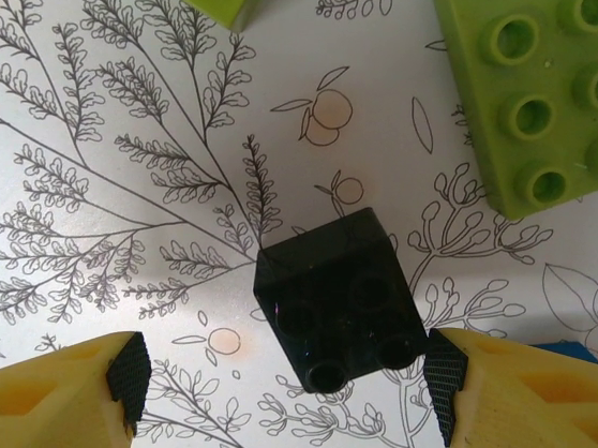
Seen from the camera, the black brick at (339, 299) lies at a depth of 0.091m.
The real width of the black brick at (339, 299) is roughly 0.031m.
